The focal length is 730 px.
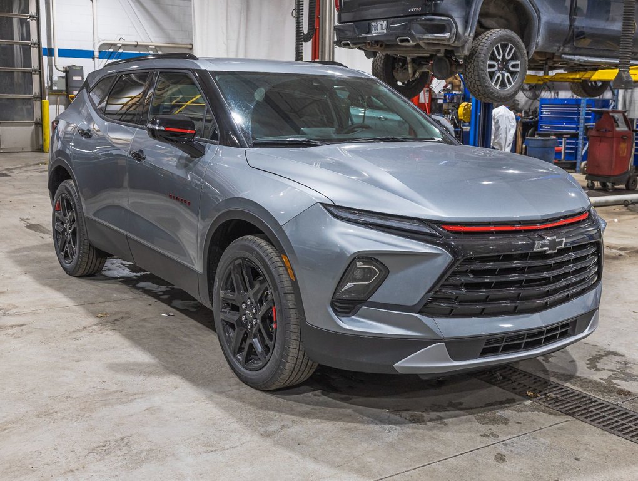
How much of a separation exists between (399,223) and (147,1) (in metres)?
16.6

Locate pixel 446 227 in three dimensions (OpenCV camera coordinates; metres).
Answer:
(0.52, -0.05, 2.93)

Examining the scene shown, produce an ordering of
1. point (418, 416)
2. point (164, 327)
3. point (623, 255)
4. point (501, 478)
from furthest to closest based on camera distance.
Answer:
point (623, 255)
point (164, 327)
point (418, 416)
point (501, 478)

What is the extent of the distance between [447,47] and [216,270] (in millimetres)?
5092

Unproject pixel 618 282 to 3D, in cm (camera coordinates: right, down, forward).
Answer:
(242, 34, 586)

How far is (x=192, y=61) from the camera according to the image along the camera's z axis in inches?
166

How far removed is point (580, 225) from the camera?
10.9ft

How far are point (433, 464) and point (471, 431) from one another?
1.22 ft

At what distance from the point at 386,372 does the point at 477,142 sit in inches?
289

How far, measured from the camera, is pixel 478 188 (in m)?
3.16

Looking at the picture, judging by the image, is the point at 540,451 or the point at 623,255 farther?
the point at 623,255

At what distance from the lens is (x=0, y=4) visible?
55.3 feet

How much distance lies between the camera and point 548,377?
381cm

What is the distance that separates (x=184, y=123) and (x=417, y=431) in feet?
6.28

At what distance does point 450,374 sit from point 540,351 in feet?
1.48

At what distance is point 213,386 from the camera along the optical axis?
356cm

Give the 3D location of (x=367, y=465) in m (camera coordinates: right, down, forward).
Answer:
(0.19, 0.87, 2.81)

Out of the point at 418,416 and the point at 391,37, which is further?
the point at 391,37

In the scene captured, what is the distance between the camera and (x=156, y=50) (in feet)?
58.8

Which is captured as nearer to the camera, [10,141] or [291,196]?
[291,196]

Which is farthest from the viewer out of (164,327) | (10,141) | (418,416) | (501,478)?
(10,141)

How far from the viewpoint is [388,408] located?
11.0ft

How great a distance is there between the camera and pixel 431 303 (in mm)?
2912
